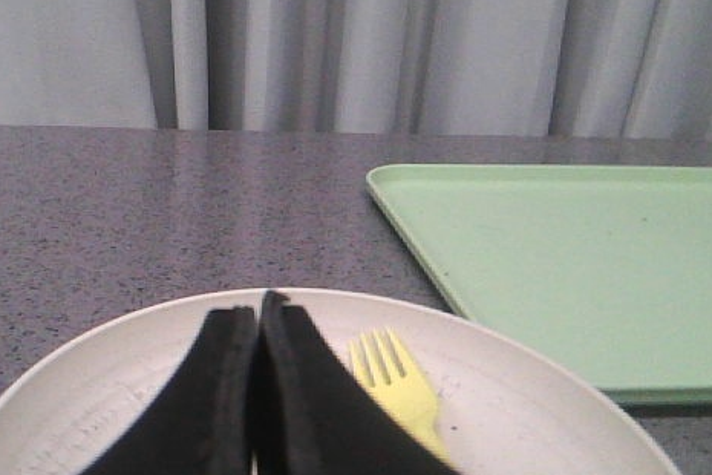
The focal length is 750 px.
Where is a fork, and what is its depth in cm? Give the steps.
Pixel: (388, 373)
Endpoints: (361, 335), (448, 457)
Size in the image = √((448 - 361)² + (457 - 335)²) = 150 px
Real size ≈ 5.7 cm
Depth = focal length × real size / size in the image = 750 × 5.7 / 150 = 28.5 cm
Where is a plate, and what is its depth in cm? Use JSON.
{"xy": [524, 426], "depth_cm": 25.8}
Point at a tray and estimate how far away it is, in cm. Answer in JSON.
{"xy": [602, 265], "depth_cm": 40.3}
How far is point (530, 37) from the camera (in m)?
0.647
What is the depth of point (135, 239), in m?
0.416
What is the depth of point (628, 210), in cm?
48.3
